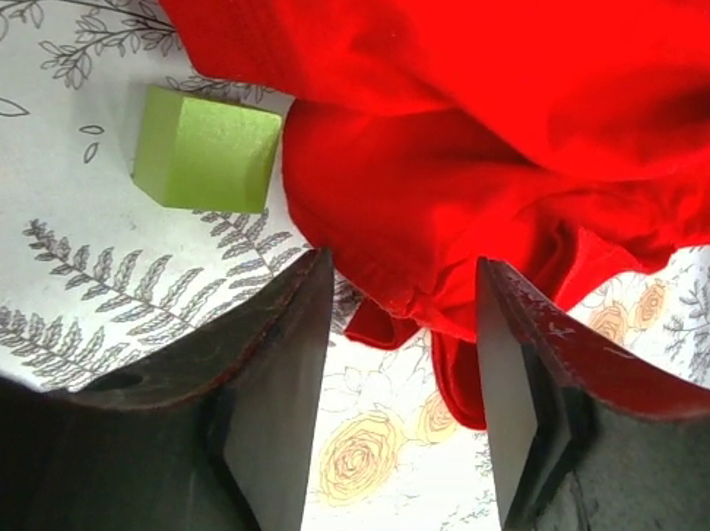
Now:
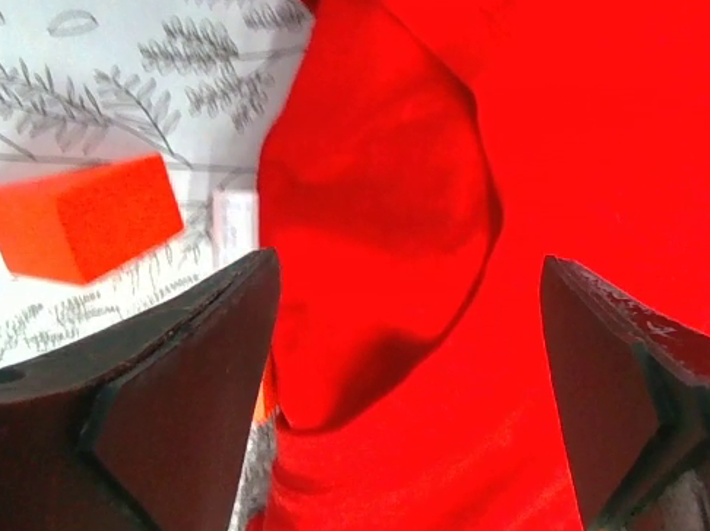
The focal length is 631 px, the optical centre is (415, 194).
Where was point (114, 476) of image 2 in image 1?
on the gripper
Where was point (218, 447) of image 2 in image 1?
on the gripper
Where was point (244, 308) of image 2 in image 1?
on the gripper
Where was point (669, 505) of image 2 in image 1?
on the gripper
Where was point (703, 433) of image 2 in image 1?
on the gripper
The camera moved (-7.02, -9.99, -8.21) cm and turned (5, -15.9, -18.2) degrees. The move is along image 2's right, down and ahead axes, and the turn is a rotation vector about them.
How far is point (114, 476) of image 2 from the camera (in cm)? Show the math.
Same point in image 1: it moves with the camera, so can't triangulate
Estimated depth: about 7.1 cm
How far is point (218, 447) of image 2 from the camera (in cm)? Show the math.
Same point in image 1: it moves with the camera, so can't triangulate
Estimated depth: about 10.8 cm
